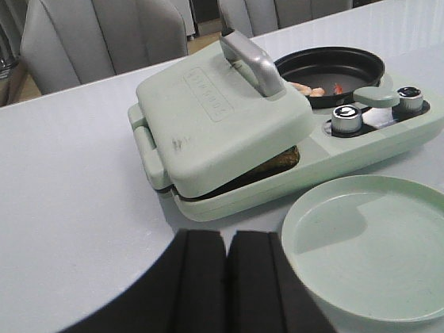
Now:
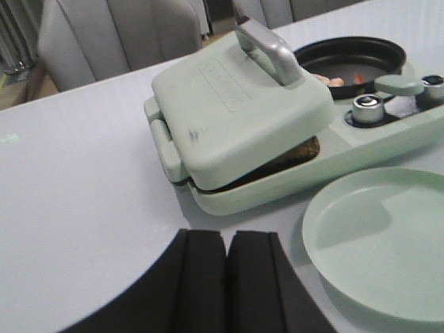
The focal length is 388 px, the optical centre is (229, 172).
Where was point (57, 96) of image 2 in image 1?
[40, 99]
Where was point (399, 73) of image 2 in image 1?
[378, 84]
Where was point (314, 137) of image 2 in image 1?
[294, 146]
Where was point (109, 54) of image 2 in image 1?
[93, 56]
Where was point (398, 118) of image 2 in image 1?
[375, 128]
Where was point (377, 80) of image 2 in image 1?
[355, 92]
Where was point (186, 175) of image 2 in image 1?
[169, 183]
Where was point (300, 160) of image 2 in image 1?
[281, 168]
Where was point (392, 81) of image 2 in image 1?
[369, 93]
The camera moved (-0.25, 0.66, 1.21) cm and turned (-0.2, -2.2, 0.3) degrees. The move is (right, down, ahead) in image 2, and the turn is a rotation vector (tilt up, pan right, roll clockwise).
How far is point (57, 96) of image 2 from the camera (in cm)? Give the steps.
Same point in image 1: (40, 99)
Lens distortion: small
Without the rotation = (40, 99) rotated by (0.2, 2.2, -0.3) degrees = (58, 100)
Disparity in y = 100 - 96 = 4 px, too small to triangulate
Depth ≈ 84.7 cm
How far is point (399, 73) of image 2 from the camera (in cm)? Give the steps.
Same point in image 1: (378, 84)
Lens distortion: small
Without the rotation = (378, 84) rotated by (0.2, 2.2, -0.3) degrees = (395, 80)
Disparity in y = 80 - 73 = 7 px, too small to triangulate
Depth ≈ 51.1 cm
